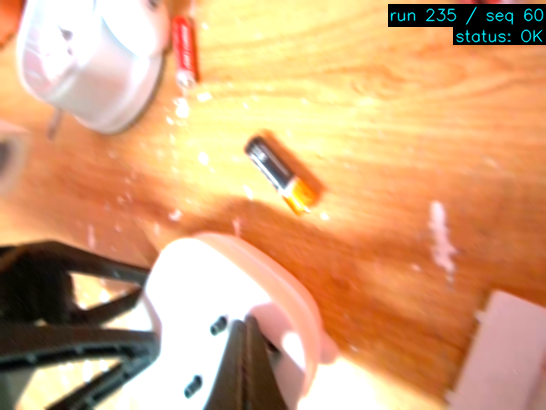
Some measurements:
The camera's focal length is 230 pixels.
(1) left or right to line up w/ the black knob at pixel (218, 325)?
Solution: left
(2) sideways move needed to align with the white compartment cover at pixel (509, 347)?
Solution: right 10.2 centimetres
